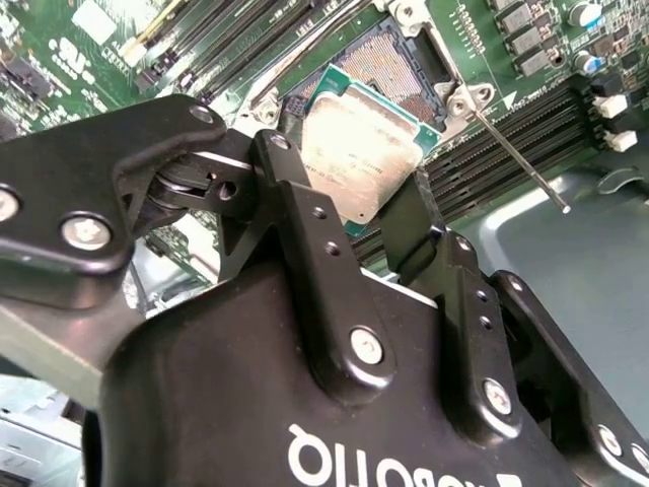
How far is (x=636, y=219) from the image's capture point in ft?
0.574

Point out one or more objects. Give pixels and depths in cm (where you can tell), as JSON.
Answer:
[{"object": "thin lever", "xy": [517, 153]}, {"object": "socket", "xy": [397, 72], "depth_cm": 17.4}, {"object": "cpu", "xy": [355, 153], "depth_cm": 14.7}]

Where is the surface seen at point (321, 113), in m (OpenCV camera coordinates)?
(0.000, -0.044, 0.138)

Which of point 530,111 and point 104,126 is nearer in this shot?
point 104,126

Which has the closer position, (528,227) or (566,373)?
(566,373)

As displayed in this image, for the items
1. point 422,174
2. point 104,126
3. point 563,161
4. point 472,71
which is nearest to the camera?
point 104,126

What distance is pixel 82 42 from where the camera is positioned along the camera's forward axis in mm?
168

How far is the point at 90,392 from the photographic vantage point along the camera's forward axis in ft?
0.199

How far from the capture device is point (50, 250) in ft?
0.185

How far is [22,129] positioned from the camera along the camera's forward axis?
0.191 m

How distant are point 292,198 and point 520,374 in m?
0.079

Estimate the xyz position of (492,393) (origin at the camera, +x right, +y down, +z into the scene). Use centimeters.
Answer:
(3.2, 2.8, 7.4)

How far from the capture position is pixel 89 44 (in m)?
0.168

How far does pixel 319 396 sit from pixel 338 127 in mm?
101

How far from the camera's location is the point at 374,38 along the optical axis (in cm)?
16.6

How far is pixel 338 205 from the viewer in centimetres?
16.1

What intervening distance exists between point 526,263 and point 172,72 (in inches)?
7.27

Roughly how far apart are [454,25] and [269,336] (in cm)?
15.8
